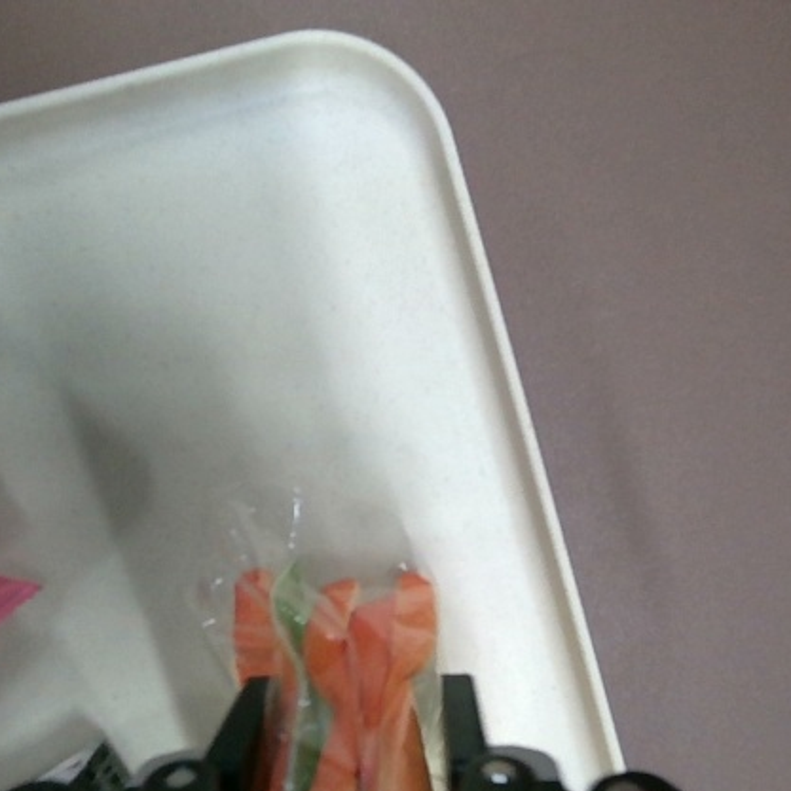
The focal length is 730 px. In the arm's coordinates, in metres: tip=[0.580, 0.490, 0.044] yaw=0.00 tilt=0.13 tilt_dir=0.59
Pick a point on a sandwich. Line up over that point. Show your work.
Sandwich: pixel (334, 731)
Where the gripper would land: (364, 707)
Error right in the image ≈ -0.006 m
Error up in the image ≈ 0.001 m
Image right, in the arm's axes = (cos(yaw), sin(yaw)) = (cos(0.00), sin(0.00)) = (1.000, 0.000)
Image up, in the arm's axes = (-sin(yaw), cos(yaw)) = (0.000, 1.000)
Move = error right · image right + error up · image up = -0.006 · (1.000, 0.000) + 0.001 · (0.000, 1.000) = (-0.006, 0.001) m
Goal = tip + move = (0.580, 0.490) + (-0.006, 0.001) = (0.574, 0.491) m
Length of the move = √((-0.006)² + 0.001²) = 0.006 m
Lined up already (within 0.02 m)? 0.006 < 0.02, so yes
